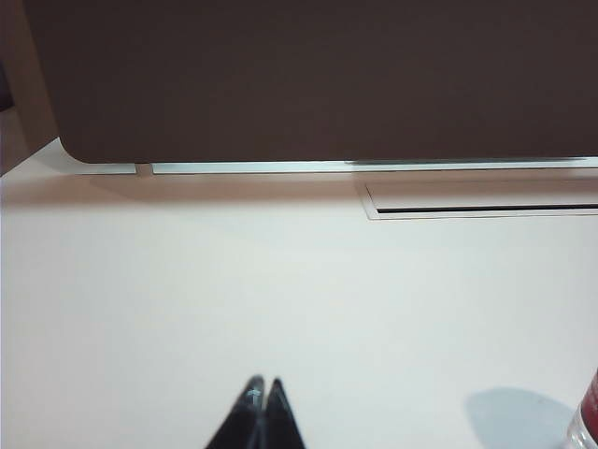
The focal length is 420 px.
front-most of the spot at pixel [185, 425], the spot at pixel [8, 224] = the spot at pixel [185, 425]
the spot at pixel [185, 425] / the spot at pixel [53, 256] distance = 10.3 inches
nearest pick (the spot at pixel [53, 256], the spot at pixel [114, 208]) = the spot at pixel [53, 256]
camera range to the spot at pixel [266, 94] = 21.6 inches
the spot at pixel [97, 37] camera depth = 19.7 inches
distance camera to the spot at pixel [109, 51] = 20.1 inches
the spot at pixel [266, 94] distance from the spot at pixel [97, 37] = 8.1 inches
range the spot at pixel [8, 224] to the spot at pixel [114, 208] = 4.4 inches
